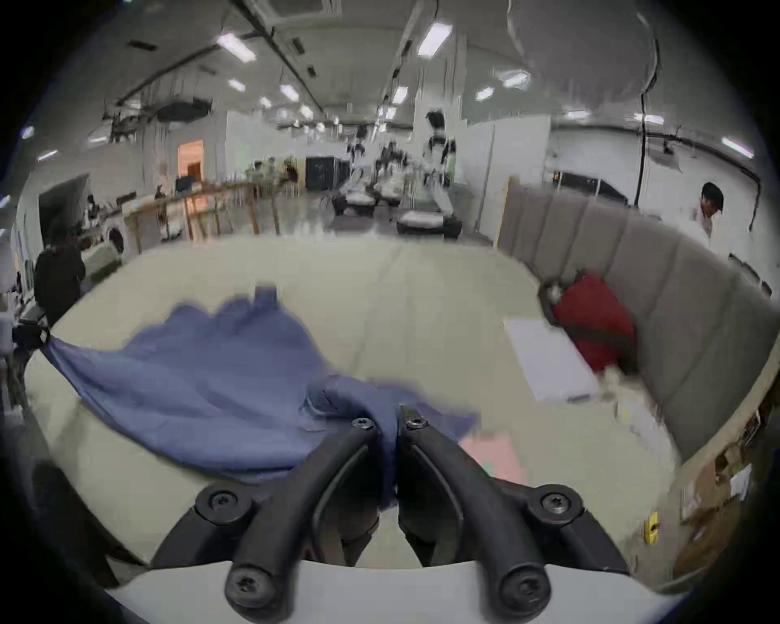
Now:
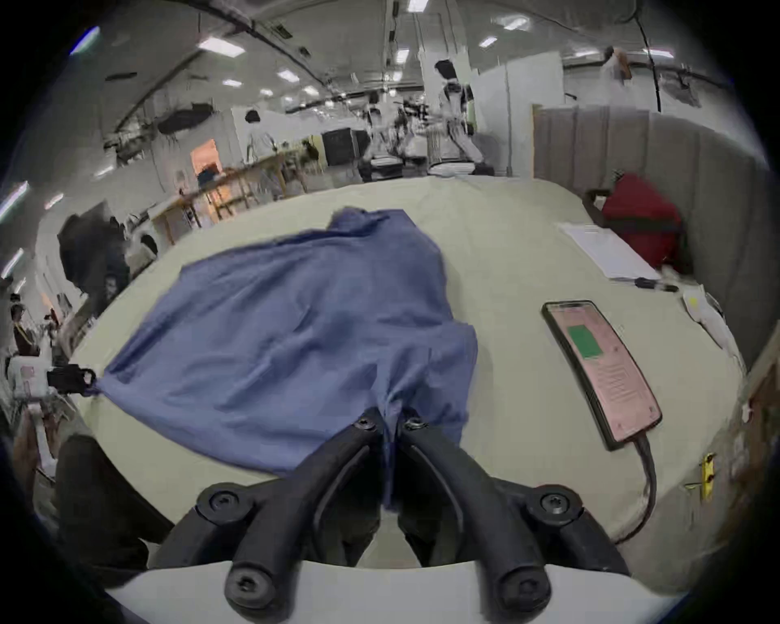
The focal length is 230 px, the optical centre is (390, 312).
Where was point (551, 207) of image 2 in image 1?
[502, 298]
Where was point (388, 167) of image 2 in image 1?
[361, 206]
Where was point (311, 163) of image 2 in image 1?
[289, 183]
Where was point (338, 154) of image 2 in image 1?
[318, 180]
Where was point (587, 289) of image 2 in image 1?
[509, 414]
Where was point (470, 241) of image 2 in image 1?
[408, 350]
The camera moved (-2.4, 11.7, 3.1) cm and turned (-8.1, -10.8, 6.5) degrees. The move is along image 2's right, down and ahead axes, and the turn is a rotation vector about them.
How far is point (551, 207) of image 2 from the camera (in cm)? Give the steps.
Same point in image 1: (502, 298)
Lens distortion: too large to triangulate
Estimated depth ≈ 46.3 cm
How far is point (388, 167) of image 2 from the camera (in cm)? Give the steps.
Same point in image 1: (361, 206)
Lens distortion: too large to triangulate
Estimated depth ≈ 312.5 cm
